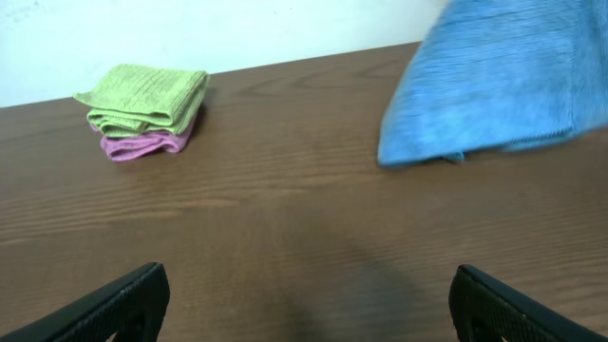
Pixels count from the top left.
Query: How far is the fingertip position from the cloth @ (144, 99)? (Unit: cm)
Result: 38.3
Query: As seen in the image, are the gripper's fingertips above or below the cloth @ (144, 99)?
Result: below
